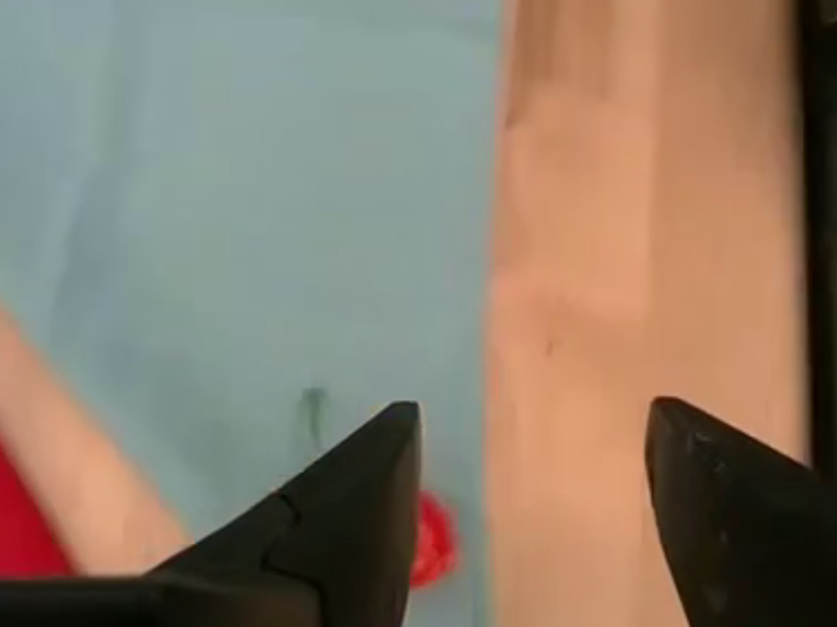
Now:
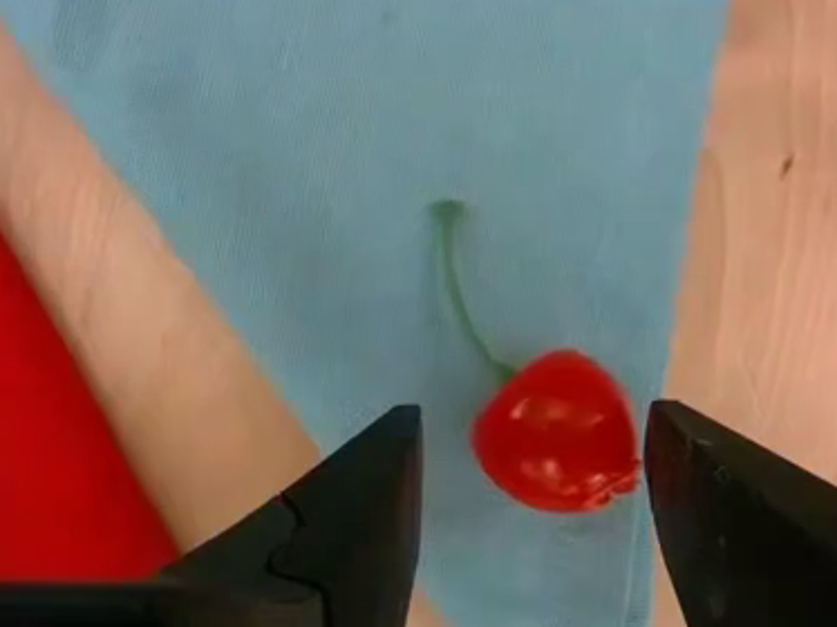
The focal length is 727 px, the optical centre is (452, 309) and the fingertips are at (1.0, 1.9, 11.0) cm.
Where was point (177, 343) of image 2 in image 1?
[132, 528]
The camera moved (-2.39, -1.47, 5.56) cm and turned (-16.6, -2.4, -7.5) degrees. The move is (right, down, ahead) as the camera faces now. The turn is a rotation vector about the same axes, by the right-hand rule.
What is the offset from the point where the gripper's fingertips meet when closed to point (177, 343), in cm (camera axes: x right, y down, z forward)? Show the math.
Same point in image 1: (132, 528)
Lens distortion: small
Without the rotation = (132, 528) rotated by (16.6, 2.4, 7.5) degrees = (167, 271)
Parallax in y = 271 - 343 = -72 px
Pixels from centre = 271 - 309 = -38 px
Depth = (focal length * move down - pixels from centre * move ahead) / parallax = (727 * (-1.47) - (-38) * 5.56) / (-72) = (-1068.69 - (-211.28)) / (-72) = -857.41 / (-72) = 11.9 cm
Right of the camera = (x - centre x) * depth / focal length = (177 - 452) * 11.9 / 727 = -4.5 cm
Down from the camera = (y - centre y) * depth / focal length = (343 - 309) * 11.9 / 727 = 0.6 cm
Offset = (right, down, depth) - fingertips = (-4.5, 0.6, 11.9) - (1.0, 1.9, 11.0) = (-5.5, -1.3, 0.9) cm
Between the fingers? no
